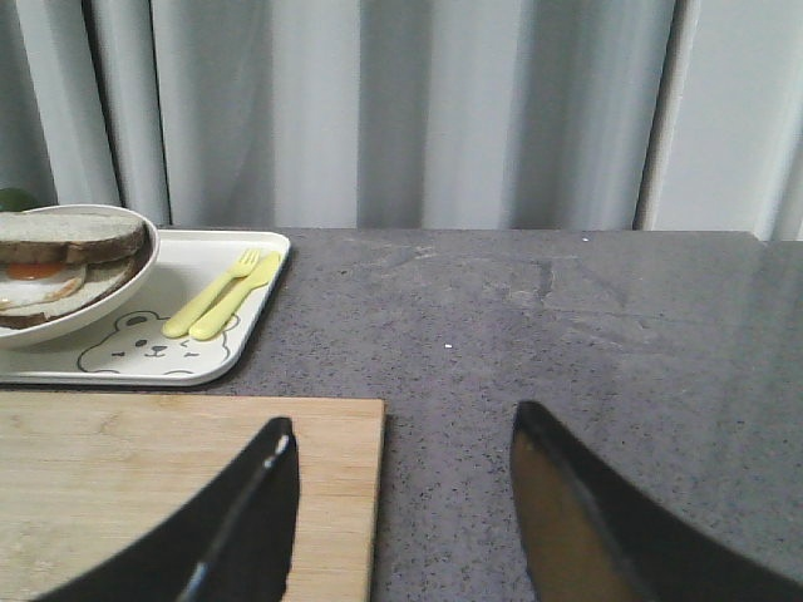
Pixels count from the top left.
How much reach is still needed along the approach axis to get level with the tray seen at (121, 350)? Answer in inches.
About 13.4 inches
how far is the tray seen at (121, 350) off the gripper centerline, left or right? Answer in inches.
Left: 8.7 inches
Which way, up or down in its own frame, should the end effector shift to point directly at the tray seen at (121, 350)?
Down
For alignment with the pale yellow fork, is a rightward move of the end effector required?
No
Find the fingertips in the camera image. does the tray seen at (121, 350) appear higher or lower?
Higher
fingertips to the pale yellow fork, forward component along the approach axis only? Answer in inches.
About 14.4 inches
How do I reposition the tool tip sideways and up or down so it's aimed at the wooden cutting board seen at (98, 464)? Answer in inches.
Left: 7.0 inches, then down: 6.0 inches
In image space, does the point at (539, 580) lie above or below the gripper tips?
Below
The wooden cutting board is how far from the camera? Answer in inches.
About 14.1 inches
